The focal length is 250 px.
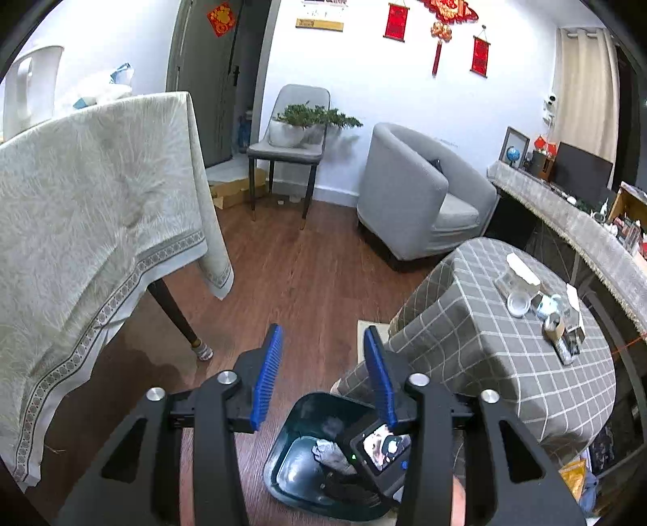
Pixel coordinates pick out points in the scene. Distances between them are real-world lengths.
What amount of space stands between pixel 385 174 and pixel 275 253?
0.67 meters

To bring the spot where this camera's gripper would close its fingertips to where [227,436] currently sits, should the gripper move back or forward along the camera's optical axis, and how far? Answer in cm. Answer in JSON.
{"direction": "back", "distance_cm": 7.1}

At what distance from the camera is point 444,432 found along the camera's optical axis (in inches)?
2.21

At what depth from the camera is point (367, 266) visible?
1.24m

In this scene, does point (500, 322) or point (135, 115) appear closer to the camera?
point (135, 115)

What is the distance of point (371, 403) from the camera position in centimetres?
49.7

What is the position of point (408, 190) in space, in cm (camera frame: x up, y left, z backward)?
(34.6, -38.6, -102.2)

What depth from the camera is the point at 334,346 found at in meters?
0.83

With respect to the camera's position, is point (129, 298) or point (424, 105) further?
point (424, 105)

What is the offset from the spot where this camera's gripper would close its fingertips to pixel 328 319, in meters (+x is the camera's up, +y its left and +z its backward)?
(-0.159, -0.027, -0.795)

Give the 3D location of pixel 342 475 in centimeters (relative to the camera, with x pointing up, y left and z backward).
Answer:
(-26.4, -2.7, -23.3)

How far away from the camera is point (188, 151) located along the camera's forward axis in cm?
31.9

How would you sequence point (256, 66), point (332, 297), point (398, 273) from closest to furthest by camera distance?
point (332, 297)
point (398, 273)
point (256, 66)

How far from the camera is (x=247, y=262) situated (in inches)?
44.04

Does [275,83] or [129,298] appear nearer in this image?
[129,298]

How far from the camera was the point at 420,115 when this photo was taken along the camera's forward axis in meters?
1.35

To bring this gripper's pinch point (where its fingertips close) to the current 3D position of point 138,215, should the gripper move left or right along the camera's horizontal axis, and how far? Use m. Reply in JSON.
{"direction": "left", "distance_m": 0.255}

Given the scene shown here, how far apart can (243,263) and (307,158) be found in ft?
2.05

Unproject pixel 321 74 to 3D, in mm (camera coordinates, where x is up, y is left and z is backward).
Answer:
(1272, 1, -1268)

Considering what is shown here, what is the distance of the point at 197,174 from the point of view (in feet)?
1.20

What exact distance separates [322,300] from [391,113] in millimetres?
1307

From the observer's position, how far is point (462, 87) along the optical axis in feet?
3.80

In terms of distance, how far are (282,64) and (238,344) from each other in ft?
5.55

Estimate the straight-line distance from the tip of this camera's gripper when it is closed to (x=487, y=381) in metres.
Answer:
0.27

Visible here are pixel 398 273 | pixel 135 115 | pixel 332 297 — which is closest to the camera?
pixel 135 115

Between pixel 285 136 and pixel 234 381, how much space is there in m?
1.39

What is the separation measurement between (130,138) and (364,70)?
1598mm
